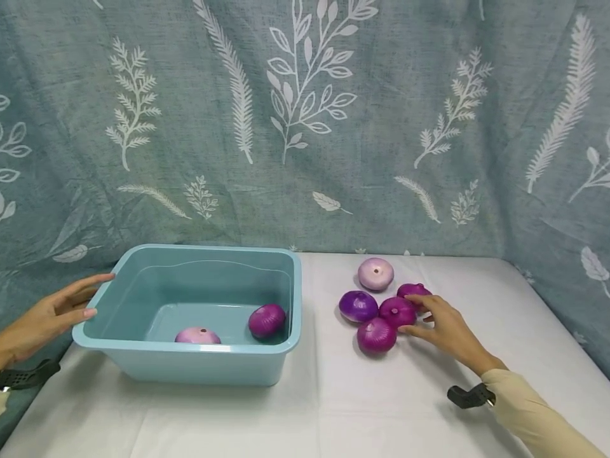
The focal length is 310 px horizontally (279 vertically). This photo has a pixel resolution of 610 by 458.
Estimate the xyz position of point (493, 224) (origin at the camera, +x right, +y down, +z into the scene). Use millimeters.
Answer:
(461, -13, 794)

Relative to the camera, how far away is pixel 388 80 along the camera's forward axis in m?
0.550

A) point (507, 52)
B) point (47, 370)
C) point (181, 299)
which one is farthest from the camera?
point (181, 299)

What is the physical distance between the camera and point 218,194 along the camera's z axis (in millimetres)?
722

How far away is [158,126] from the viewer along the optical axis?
1.988 ft

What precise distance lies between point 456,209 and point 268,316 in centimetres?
51.2

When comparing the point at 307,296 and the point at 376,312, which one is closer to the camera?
the point at 376,312

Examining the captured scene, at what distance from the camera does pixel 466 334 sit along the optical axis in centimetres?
53.1

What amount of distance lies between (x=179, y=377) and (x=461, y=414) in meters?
0.475

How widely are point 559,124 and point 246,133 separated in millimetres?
568

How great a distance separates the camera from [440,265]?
0.850m

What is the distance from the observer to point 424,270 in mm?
824

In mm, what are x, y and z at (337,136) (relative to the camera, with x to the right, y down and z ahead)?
(62, -198, 612)

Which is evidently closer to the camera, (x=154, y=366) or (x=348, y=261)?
(x=154, y=366)

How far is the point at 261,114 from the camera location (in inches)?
23.41

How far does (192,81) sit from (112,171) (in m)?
0.263

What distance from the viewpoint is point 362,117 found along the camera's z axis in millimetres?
612

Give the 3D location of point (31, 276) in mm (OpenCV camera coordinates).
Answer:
(-468, 90, 518)

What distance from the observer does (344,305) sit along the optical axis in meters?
0.657

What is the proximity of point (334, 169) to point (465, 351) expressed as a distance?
42.8 cm

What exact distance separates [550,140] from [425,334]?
1.467 ft

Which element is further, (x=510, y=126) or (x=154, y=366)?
(x=510, y=126)

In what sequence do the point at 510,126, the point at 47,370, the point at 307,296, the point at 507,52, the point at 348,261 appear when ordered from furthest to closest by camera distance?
the point at 348,261, the point at 307,296, the point at 510,126, the point at 507,52, the point at 47,370
